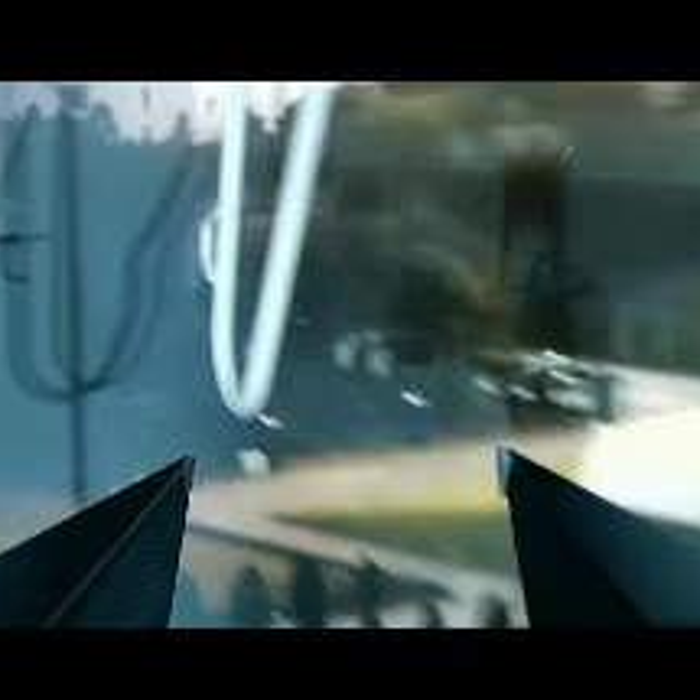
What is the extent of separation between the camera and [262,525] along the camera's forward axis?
0.324 m

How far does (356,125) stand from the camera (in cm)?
28.6

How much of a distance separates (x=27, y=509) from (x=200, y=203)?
0.165 meters

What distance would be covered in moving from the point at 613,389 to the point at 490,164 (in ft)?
0.295

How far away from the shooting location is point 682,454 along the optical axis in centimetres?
27.4

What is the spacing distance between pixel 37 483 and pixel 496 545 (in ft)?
0.673

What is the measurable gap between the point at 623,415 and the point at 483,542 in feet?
0.234

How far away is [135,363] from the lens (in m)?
0.328

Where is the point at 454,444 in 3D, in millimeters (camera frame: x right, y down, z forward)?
(39, 36, 296)

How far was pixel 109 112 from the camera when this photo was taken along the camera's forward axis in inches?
12.25

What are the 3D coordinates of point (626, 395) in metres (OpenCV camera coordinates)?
(0.097, 0.016, 0.276)

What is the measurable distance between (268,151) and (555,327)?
12.4 centimetres

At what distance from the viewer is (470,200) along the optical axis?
28.0cm

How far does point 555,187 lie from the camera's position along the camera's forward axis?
0.272 meters

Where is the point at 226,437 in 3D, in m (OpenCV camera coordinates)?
(-0.051, 0.036, 0.322)

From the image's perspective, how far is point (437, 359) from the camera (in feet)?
0.960

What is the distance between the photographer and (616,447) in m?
0.280

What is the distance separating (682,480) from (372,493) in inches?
4.42
